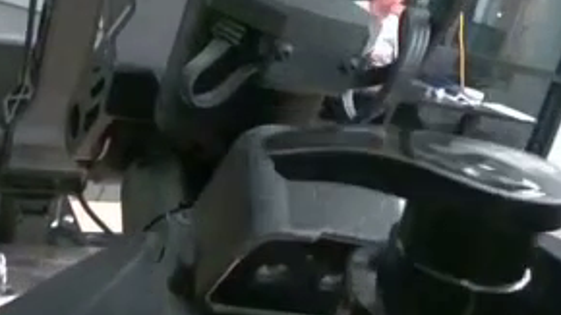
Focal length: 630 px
The distance from the camera to point x=488, y=62 is 4831mm.
The distance from the camera to point x=206, y=78 is 201mm.
The distance from the camera to point x=64, y=87 is 492mm.
The distance from the camera to point x=500, y=292 is 94mm.
The distance from the camera to point x=451, y=186 is 92mm.
The distance from the camera to point x=302, y=87 is 202mm.
Looking through the camera, point x=235, y=91 is about 199mm away.
The real-world distance between point x=235, y=91 and point x=64, y=87 is approximately 334mm.
